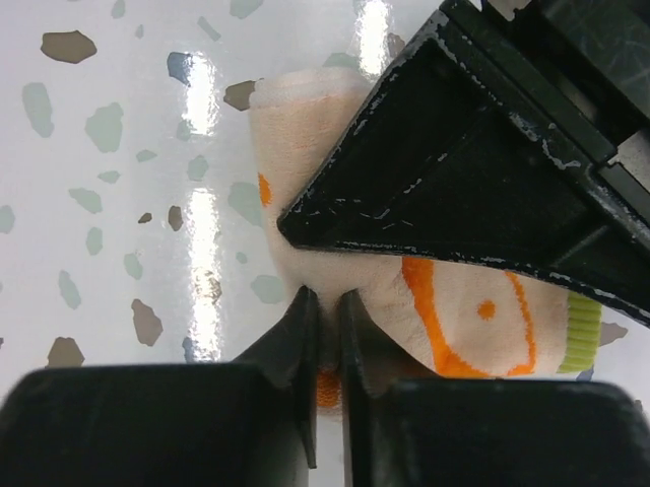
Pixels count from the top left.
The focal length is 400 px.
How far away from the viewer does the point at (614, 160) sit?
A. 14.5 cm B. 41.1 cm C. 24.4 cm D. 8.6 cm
D. 8.6 cm
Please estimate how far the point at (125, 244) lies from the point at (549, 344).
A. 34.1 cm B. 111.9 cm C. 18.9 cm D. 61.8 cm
C. 18.9 cm
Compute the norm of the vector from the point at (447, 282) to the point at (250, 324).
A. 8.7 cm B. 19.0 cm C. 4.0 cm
A. 8.7 cm
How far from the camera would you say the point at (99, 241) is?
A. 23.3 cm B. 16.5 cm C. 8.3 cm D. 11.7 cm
B. 16.5 cm
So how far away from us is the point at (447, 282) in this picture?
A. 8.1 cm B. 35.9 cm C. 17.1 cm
C. 17.1 cm
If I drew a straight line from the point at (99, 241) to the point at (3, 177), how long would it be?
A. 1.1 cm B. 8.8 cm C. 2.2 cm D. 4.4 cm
D. 4.4 cm
